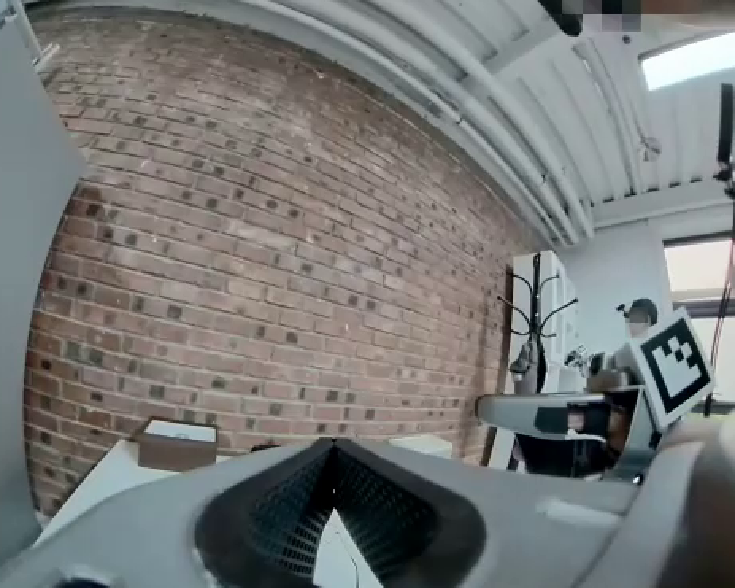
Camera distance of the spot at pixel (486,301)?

141.8 cm.

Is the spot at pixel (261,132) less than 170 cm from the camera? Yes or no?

Yes.

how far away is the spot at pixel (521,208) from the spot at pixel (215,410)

259.0 cm.

